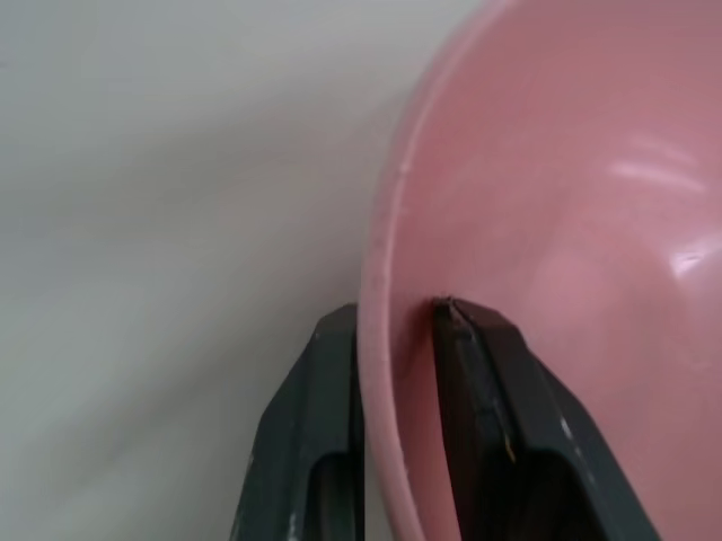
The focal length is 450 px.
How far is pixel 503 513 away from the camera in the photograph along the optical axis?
62mm

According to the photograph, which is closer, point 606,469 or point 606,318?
point 606,469

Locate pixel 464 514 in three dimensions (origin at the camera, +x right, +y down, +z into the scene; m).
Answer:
(0.017, 0.038, 0.069)

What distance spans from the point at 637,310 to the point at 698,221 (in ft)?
0.100

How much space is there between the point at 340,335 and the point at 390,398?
0.046ft

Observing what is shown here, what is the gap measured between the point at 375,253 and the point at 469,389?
2.4cm

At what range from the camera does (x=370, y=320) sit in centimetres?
6.5

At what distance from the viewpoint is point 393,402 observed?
0.063m

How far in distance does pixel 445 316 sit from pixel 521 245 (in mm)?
41

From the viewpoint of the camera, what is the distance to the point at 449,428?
76mm

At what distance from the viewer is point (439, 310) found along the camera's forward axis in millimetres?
88

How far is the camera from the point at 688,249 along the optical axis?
0.407 feet

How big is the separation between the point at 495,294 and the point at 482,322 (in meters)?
0.037

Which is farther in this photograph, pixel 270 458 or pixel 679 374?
pixel 679 374

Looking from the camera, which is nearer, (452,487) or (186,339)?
(452,487)

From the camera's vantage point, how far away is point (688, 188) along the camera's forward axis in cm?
12.1

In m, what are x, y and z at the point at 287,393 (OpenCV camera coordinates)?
(-0.010, 0.018, 0.066)

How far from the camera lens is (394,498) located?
6.0 cm

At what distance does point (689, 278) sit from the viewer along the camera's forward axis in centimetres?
12.4

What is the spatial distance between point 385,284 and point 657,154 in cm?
9.9

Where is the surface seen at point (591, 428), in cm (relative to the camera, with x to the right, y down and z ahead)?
(3.4, 2.2, 6.2)
